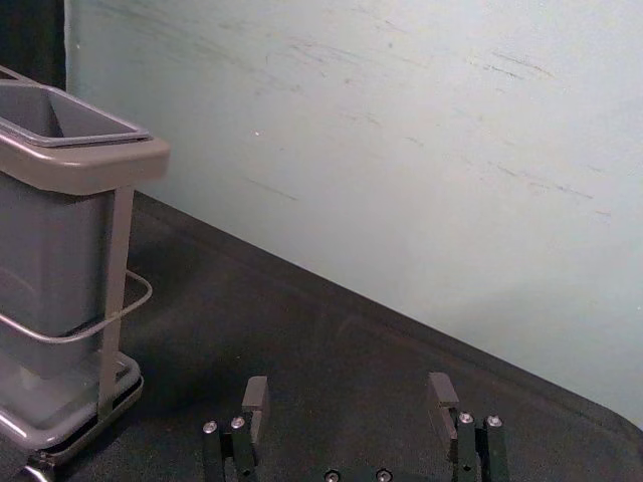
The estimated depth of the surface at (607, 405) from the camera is 69.7 centimetres.
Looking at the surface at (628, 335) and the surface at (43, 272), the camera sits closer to the surface at (43, 272).
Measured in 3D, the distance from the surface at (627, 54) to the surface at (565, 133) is 11.4 centimetres.
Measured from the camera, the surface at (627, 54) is 51.7 centimetres away.
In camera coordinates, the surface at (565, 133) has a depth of 57.0 centimetres.
